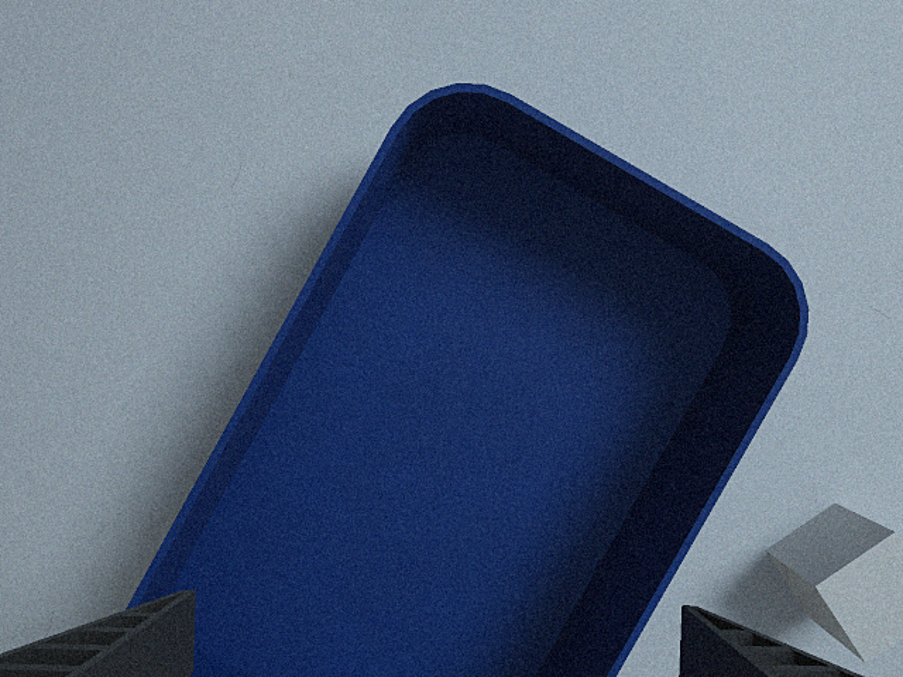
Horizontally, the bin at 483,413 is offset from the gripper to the right.
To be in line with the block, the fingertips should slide 0.173 m right.
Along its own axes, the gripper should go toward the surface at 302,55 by 0.065 m left and 0.188 m up.
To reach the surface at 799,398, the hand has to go right.
